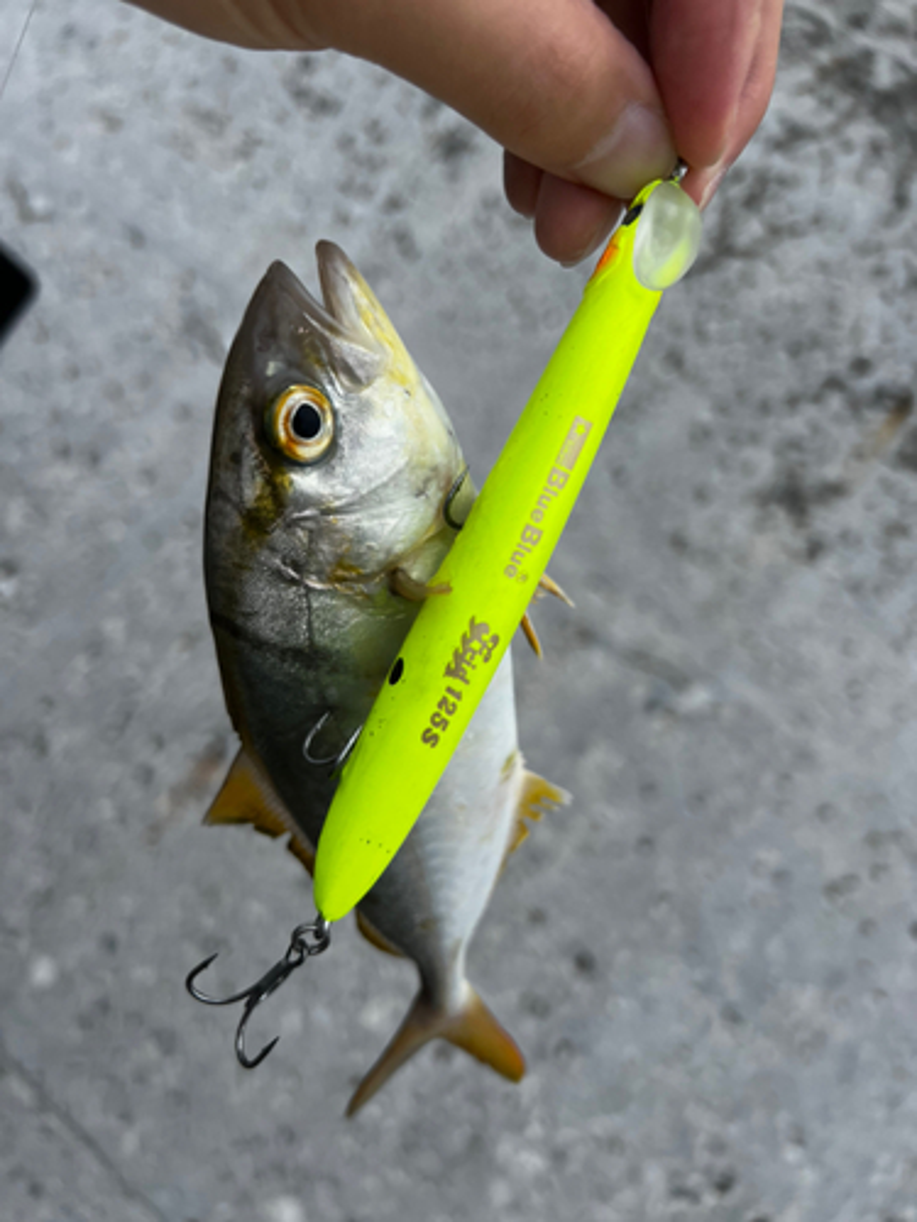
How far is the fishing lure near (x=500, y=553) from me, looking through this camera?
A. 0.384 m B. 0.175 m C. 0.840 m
B. 0.175 m
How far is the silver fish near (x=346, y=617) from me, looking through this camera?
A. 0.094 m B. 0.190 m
B. 0.190 m
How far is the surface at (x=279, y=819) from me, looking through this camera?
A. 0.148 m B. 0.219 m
B. 0.219 m
